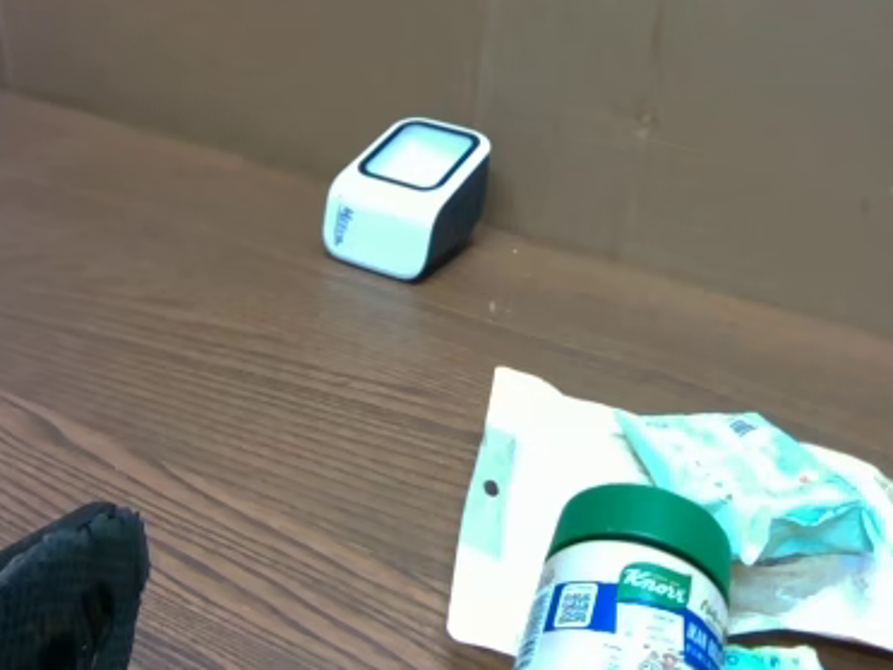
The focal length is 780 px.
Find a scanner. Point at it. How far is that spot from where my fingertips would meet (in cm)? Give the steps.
Where the fingertips would meet: pixel (541, 546), depth ≈ 9.5 cm
Scanner: pixel (404, 200), depth ≈ 55.7 cm
Forward = object depth - fingertip depth = 55.7 - 9.5 = 46.2 cm
Right of the fingertips ≈ -9.8 cm
Down from the fingertips ≈ -7.8 cm
Distance = √(forward² + right² + down²) = √(46.2² + (-9.8)² + (-7.8)²) = 47.9 cm
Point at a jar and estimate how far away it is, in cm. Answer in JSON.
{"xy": [620, 589], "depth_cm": 24.3}
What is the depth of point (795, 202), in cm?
58.8
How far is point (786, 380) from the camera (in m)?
0.516
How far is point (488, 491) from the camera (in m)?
0.347
